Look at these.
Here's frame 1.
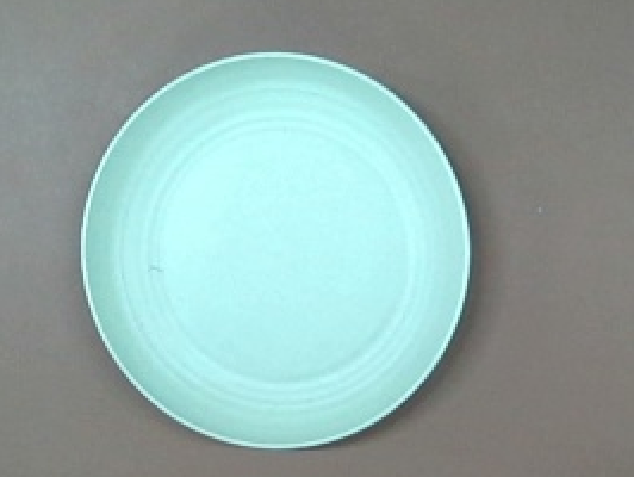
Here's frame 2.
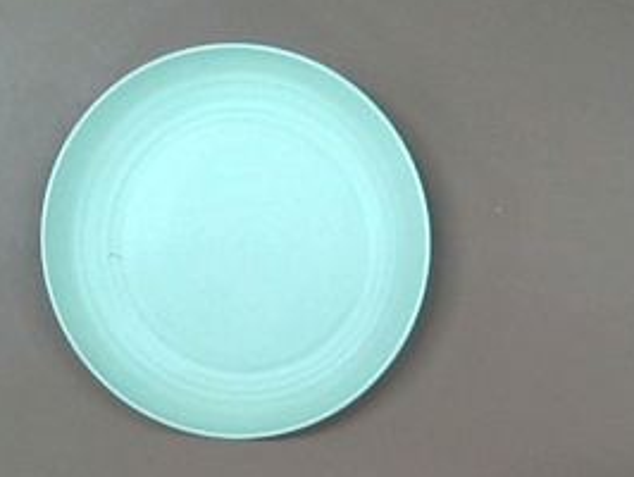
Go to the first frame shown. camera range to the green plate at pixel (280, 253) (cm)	55
